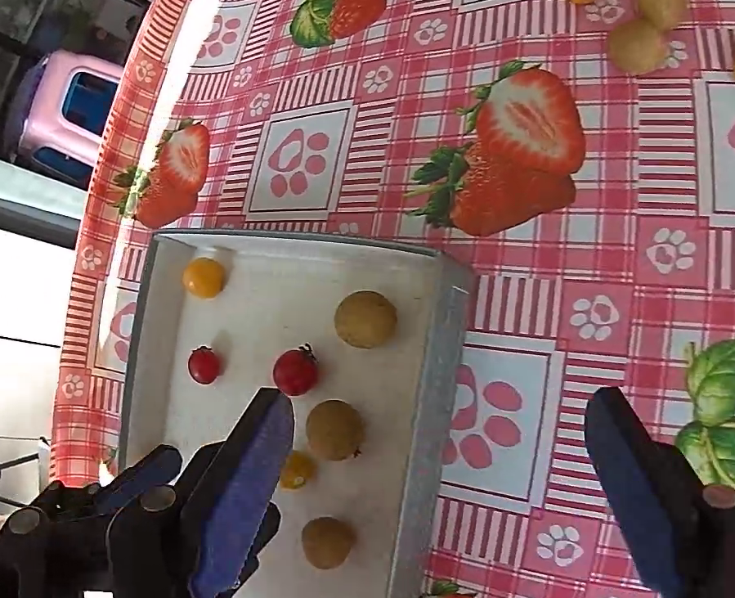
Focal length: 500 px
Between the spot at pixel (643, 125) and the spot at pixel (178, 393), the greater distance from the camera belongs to the spot at pixel (178, 393).
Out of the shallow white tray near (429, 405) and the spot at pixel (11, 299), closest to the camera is the shallow white tray near (429, 405).
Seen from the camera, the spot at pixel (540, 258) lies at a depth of 199 millimetres.
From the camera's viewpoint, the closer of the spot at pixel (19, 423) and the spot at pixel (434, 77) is the spot at pixel (434, 77).
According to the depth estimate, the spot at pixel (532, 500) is 185 millimetres from the camera.
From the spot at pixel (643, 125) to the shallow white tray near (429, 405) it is 146 millimetres.
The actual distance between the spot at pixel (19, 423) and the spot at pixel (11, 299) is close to 364 millimetres.
